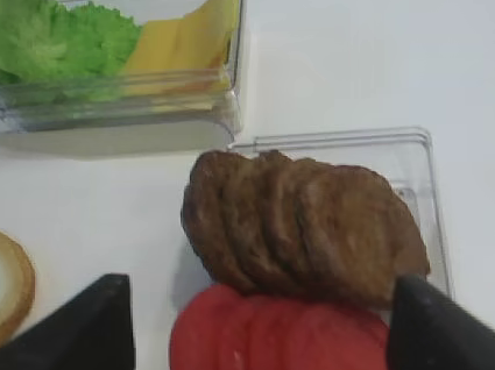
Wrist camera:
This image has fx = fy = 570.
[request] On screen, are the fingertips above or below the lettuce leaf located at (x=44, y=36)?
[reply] Below.
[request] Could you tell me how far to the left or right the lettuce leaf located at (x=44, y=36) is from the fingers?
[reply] Left by 17.3 centimeters.
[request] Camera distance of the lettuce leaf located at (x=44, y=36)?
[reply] 46.2 centimeters.
